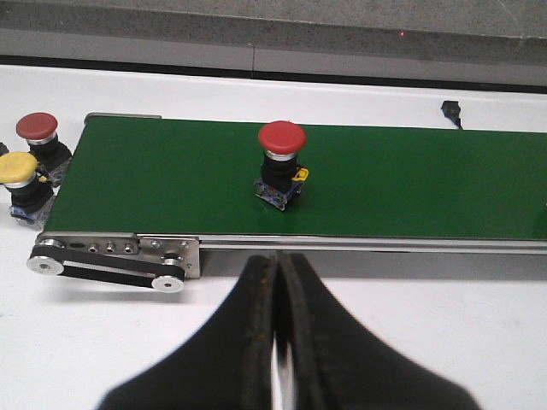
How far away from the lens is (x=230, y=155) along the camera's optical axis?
42.5cm

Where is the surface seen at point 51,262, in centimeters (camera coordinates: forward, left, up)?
(33.4, 17.6, -6.1)

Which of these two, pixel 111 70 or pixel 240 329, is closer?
pixel 240 329

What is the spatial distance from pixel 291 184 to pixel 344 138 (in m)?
0.117

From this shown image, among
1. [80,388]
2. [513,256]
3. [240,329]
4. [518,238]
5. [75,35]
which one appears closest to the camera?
[240,329]

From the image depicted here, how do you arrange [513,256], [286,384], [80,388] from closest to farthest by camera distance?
[286,384], [80,388], [513,256]

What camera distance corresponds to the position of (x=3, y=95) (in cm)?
56.0

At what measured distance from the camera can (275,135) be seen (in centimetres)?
33.7

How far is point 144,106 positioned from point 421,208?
0.382m

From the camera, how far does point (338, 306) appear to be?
0.287 ft

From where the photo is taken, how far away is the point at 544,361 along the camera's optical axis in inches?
15.03

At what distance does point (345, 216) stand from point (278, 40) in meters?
0.312

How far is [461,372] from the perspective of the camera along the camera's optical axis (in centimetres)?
37.0

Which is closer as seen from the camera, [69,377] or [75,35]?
[69,377]

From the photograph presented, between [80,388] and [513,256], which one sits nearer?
[80,388]

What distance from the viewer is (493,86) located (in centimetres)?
66.2

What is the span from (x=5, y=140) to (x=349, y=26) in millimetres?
457

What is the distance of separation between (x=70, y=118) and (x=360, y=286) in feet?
1.356

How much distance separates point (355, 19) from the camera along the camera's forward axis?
57.6cm

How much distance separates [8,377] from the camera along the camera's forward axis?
0.335 meters

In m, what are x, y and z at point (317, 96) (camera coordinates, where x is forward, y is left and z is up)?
(0.615, -0.064, 0.131)

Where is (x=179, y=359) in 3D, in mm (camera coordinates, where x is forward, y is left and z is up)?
(67, 15, -28)

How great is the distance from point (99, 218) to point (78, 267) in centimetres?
4.3
